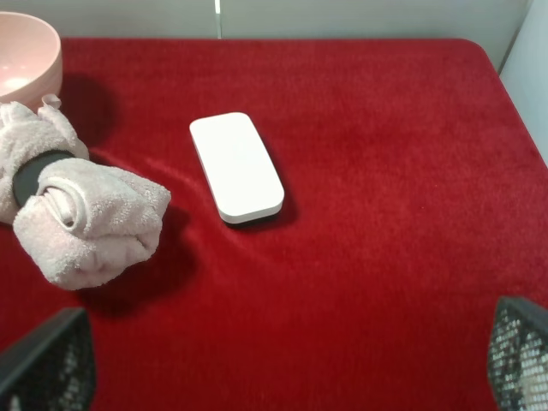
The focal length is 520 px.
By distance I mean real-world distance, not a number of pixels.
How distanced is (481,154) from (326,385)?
30.2 centimetres

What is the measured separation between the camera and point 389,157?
535mm

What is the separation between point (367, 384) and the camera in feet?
1.26

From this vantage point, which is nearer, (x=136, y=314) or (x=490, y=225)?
(x=136, y=314)

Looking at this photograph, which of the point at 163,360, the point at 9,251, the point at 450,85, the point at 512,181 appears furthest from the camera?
the point at 450,85

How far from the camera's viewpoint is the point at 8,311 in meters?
0.41

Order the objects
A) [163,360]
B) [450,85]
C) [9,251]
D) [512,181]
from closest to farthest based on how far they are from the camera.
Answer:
[163,360], [9,251], [512,181], [450,85]

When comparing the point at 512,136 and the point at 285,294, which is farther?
the point at 512,136

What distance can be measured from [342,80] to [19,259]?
1.287ft

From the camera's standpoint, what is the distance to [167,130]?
54.7 centimetres

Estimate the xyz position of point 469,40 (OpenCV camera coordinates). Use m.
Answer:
(0.265, -0.227, 0.721)

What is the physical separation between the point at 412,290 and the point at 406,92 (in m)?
0.27

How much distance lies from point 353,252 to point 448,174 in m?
0.14

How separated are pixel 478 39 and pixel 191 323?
0.56m

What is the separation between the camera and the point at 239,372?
15.13 inches

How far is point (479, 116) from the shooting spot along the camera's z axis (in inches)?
22.98

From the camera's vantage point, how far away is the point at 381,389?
0.38 m

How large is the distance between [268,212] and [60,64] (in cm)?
24.9

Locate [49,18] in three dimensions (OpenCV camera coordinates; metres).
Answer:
(-0.286, -0.237, 0.665)

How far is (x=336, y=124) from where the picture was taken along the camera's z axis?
22.22 inches

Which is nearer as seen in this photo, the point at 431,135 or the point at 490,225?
the point at 490,225

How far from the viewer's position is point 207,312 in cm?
41.5

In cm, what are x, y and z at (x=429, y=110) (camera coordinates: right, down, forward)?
(17.2, -10.6, 58.6)
